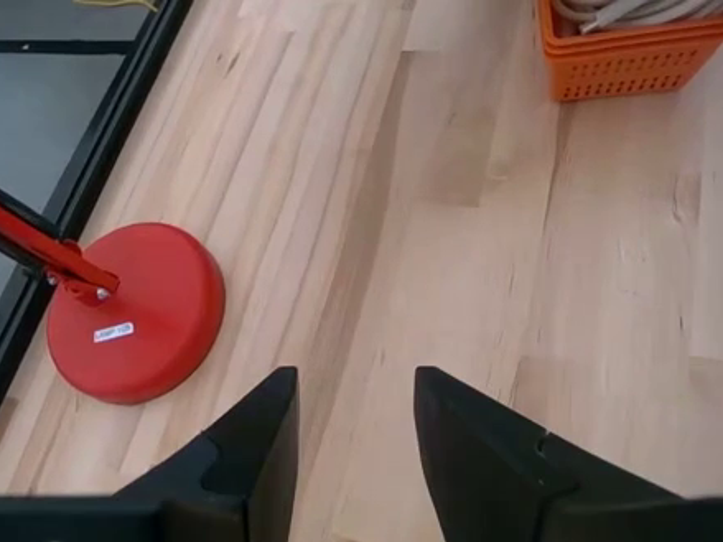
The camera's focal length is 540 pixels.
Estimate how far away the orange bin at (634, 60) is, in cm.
33.2
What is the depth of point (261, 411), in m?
0.085
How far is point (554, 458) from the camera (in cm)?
6.7
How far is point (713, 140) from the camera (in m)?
0.363
